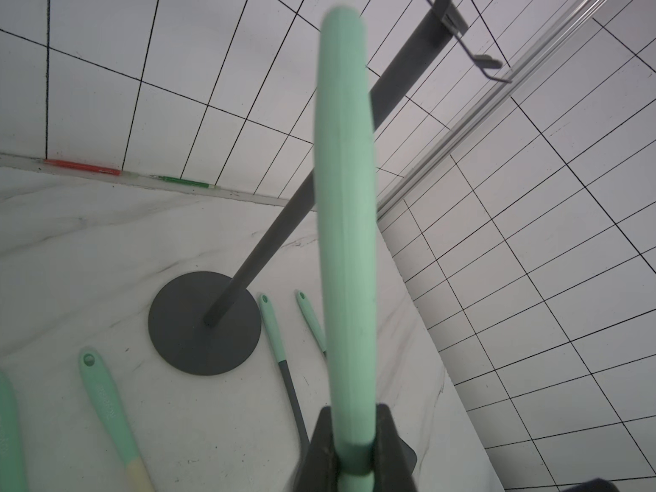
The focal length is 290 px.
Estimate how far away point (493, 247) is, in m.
0.62
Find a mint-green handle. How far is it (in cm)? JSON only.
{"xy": [96, 378], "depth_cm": 28.1}
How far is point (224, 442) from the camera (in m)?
0.33
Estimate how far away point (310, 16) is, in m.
0.38
